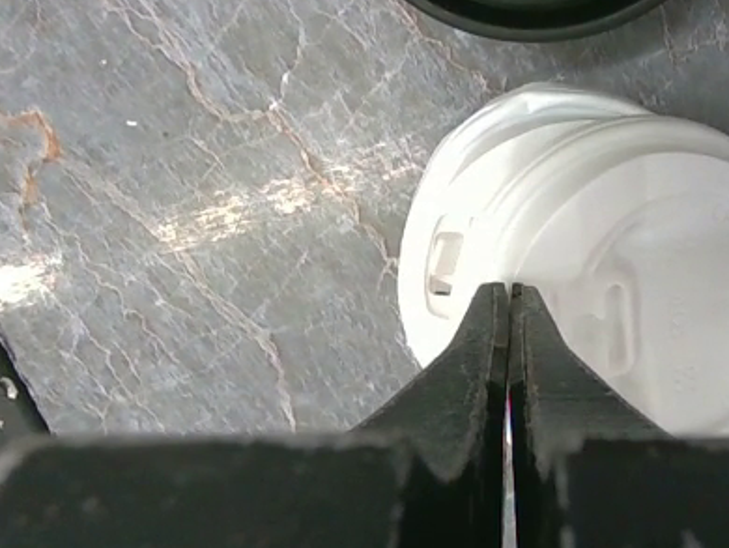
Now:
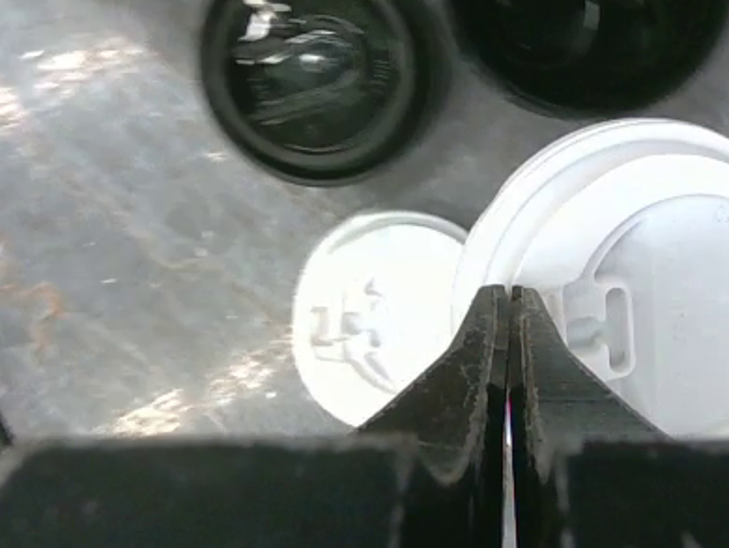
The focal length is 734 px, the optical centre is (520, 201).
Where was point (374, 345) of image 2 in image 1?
hidden
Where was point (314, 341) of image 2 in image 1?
[432, 284]
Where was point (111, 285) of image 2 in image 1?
[134, 130]
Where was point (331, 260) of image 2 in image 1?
[478, 160]
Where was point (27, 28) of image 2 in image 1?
out of view
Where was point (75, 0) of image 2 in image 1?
out of view
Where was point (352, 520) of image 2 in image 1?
on the gripper
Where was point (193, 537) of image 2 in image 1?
on the gripper
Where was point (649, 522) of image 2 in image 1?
on the gripper
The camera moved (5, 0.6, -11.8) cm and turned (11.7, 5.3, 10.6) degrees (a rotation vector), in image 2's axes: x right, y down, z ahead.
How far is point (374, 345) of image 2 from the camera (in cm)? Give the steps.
Match in image 1: hidden, so can't triangulate
Estimated depth ≈ 29.1 cm
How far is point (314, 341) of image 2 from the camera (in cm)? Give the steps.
Match in image 1: (432, 284)
Lens distortion: small
With the camera's turn undone = (432, 284) rotated by (-11.7, -5.3, -10.6) degrees = (389, 466)
Disparity in y = 466 - 341 = 125 px
Pixels from centre = 466 - 201 = 265 px
Depth = (focal length × move down - pixels from centre × move ahead) / disparity = (734 × 0.6 - 265 × (-11.8)) / 125 = (440.4 - (-3127)) / 125 = 3567.4 / 125 = 28.5 cm
